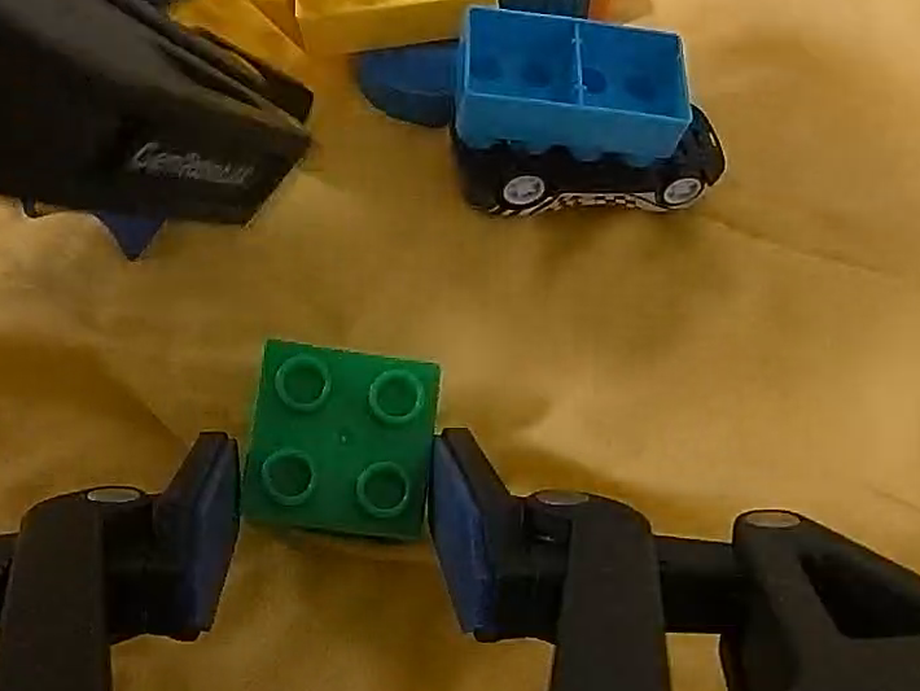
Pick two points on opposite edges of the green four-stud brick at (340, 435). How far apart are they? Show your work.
Actual size ≈ 2.7 cm
Endpoints: (329, 536), (351, 352)
Size in pixels = √((351 − 329)² + (536 − 352)²) = 185 px
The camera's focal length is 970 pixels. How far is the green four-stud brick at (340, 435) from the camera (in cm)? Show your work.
Distance = focal length × actual size ÷ size in pixels = 970 × 2.7 ÷ 185 = 14.2 cm
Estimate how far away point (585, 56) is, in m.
0.197
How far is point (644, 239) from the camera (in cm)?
20.9
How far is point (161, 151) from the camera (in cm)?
12.9
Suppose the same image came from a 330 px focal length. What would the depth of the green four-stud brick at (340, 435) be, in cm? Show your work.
Distance = focal length × actual size ÷ size in pixels = 330 × 2.7 ÷ 185 = 4.8 cm
